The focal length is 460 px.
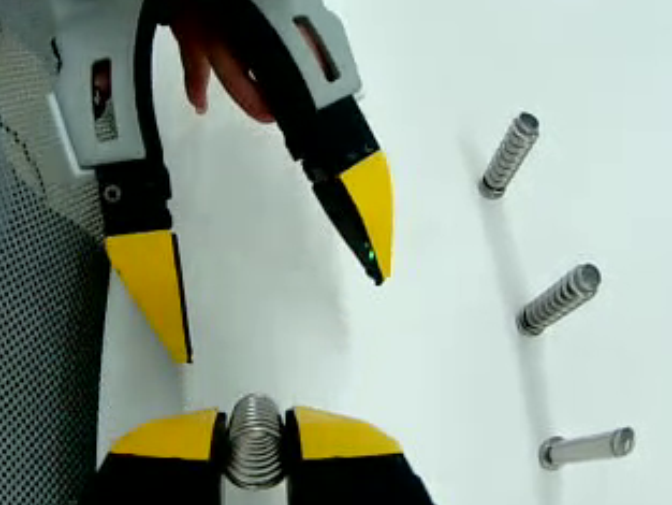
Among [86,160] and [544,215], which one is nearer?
[86,160]

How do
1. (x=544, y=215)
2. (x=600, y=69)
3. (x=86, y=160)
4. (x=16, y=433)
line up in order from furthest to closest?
(x=600, y=69) > (x=544, y=215) > (x=16, y=433) > (x=86, y=160)

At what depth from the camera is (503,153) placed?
0.753ft

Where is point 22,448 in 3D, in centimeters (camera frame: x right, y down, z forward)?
(-14.8, 10.4, 17.0)

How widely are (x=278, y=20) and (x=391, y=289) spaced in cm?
14.1

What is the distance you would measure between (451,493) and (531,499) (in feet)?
0.144

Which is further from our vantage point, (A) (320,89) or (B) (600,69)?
(B) (600,69)

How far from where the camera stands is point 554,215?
257 mm

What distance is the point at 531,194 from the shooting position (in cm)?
26.2

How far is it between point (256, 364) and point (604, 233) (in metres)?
0.222

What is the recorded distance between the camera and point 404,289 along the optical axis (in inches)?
9.09

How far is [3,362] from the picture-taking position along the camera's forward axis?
0.179 m

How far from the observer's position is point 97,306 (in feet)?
0.823

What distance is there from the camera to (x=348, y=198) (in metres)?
0.163

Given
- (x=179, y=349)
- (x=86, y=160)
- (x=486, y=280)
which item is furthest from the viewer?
(x=486, y=280)

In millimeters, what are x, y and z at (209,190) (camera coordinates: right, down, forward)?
(-71, -35, 247)

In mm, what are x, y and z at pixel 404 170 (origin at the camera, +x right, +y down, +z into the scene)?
(41, -47, 263)

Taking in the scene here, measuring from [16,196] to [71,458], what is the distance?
15.4 cm

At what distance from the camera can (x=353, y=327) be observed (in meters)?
0.220

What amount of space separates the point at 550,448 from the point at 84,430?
0.795 ft

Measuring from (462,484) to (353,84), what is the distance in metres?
0.181

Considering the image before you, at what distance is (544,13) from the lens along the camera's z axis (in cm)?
35.7

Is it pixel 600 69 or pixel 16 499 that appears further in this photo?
pixel 600 69
